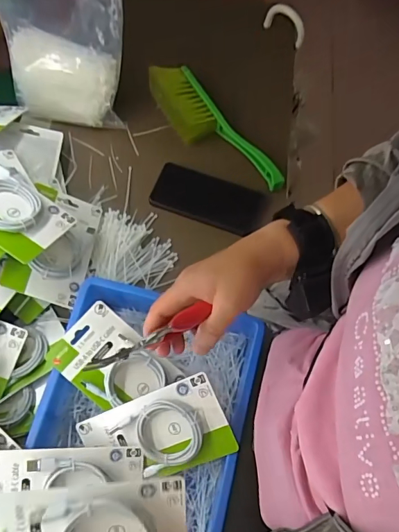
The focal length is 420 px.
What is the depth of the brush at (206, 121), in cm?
68.0
